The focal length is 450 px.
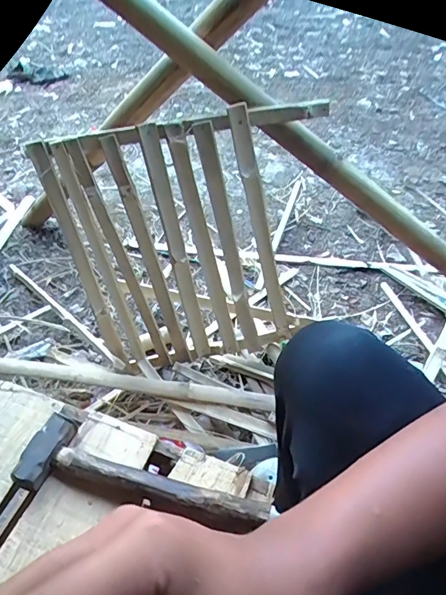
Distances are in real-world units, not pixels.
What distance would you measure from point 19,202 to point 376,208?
1091mm

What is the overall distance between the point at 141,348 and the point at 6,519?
1.240 feet

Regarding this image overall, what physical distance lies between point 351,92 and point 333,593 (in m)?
1.970

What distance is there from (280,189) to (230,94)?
29.62 inches

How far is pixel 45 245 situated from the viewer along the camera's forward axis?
1.243 m

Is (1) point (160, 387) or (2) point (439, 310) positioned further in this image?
(2) point (439, 310)

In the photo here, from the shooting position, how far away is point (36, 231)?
1.270m

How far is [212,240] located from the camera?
80.8cm

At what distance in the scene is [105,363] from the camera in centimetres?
98.3

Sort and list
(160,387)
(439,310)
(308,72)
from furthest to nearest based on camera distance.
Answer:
1. (308,72)
2. (439,310)
3. (160,387)

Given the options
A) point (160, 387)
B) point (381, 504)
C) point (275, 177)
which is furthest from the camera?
point (275, 177)

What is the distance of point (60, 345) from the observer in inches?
40.25

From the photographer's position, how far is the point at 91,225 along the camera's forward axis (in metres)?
0.788

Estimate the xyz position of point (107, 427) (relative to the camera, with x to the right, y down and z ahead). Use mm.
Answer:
(-138, 155, 537)

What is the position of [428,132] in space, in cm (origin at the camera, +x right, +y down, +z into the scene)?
(71.6, -57.5, 156.8)

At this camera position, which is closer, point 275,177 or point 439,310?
point 439,310

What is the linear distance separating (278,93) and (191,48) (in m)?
1.379

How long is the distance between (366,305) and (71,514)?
863mm

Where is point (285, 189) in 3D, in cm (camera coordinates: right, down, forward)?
(19.5, -33.7, 140.9)

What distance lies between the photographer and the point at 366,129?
5.443 ft

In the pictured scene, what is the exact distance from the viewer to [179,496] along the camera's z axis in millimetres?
466

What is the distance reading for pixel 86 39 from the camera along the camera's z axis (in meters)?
2.338

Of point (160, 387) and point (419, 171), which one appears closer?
point (160, 387)
